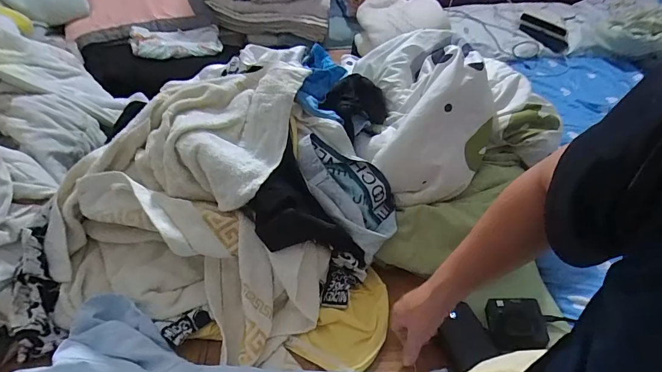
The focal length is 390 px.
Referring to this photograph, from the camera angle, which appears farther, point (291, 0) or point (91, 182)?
point (291, 0)

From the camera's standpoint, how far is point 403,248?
635mm

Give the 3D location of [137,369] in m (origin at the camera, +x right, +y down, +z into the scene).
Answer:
(-0.265, 0.251, 0.535)

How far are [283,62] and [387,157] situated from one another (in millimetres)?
251

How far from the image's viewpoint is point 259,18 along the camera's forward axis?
53.38 inches

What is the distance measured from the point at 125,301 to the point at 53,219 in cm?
16.7

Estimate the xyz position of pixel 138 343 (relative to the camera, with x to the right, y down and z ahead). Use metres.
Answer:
(-0.275, 0.226, 0.560)

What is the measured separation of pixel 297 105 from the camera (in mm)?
651

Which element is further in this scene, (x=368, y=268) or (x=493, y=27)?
(x=493, y=27)

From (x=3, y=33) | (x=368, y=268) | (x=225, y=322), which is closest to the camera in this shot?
(x=225, y=322)

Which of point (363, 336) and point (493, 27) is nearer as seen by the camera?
point (363, 336)

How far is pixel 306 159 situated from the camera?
2.053 ft

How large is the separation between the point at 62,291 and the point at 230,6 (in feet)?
3.434

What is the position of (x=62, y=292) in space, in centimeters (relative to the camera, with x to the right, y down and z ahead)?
(-41.4, 16.4, 61.1)

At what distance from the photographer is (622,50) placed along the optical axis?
125.7 centimetres

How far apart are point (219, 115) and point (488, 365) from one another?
55.7cm

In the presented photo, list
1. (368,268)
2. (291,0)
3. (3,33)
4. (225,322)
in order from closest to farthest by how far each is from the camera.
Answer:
(225,322), (368,268), (3,33), (291,0)

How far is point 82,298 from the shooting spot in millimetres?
606

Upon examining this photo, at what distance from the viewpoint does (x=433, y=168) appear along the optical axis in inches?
24.65

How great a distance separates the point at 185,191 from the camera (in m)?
0.605

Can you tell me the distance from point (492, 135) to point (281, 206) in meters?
0.425

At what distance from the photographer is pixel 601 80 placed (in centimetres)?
124.0

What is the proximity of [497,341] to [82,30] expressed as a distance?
1434 mm
